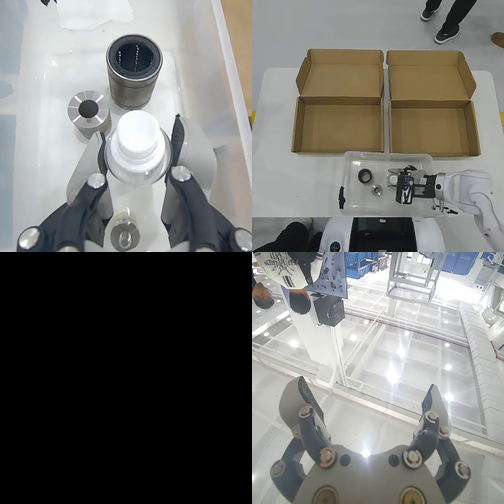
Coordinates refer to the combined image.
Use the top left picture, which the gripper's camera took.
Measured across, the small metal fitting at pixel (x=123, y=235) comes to 2.4 cm.
